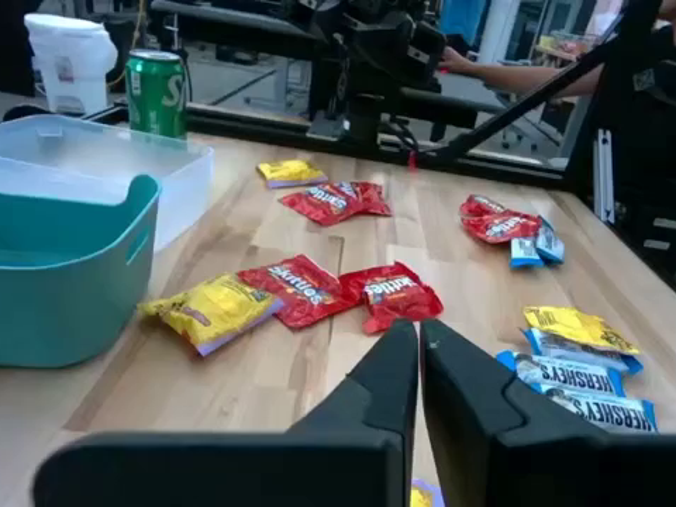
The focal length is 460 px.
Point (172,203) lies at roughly 40.2 cm from the camera.
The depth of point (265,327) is 33.5 cm.
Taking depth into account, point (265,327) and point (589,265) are 37.5 cm apart.
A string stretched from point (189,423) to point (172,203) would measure 20.7 cm.
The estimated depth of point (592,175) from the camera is 69.5 cm.
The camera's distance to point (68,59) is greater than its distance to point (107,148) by 281.4 cm.
